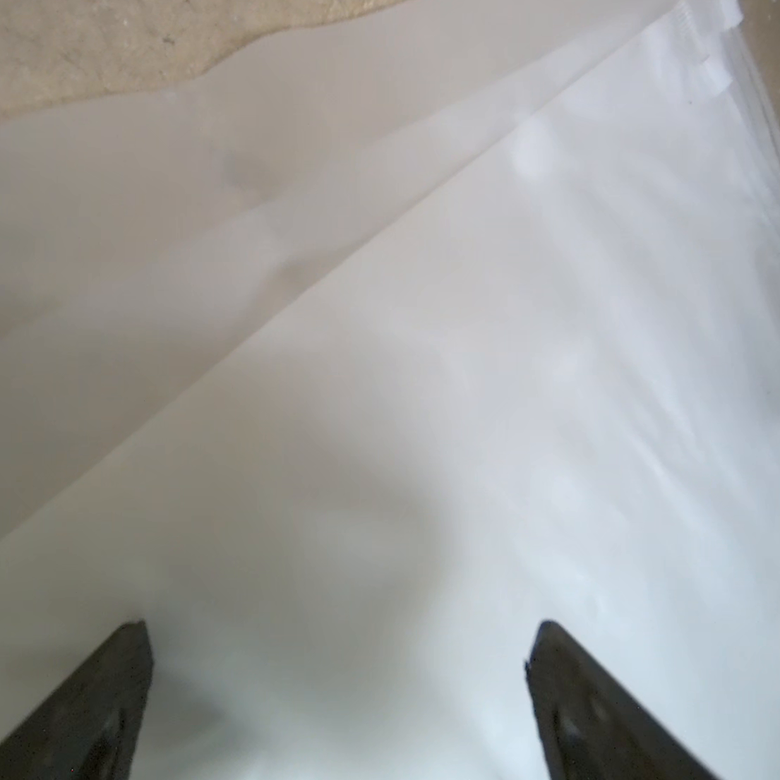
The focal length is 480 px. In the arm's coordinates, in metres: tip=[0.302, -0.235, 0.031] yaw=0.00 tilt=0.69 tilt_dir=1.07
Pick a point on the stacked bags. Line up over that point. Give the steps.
Stacked bags: pixel (478, 407)
Spot straight below the gripper: (316, 621)
Error right in the image ≈ 0.044 m
Error up in the image ≈ 0.049 m
Image right, in the arm's axes = (cos(yaw), sin(yaw)) = (cos(0.00), sin(0.00)) = (1.000, 0.000)
Image up, in the arm's axes = (-sin(yaw), cos(yaw)) = (0.000, 1.000)
Move = error right · image right + error up · image up = 0.044 · (1.000, 0.000) + 0.049 · (0.000, 1.000) = (0.044, 0.049) m
Goal = tip + move = (0.302, -0.235) + (0.044, 0.049) = (0.346, -0.186) m
Distance to move = √(0.044² + 0.049²) = 0.066 m
Lined up to begin with (within 0.02 m)? 0.066 ≥ 0.02, so no
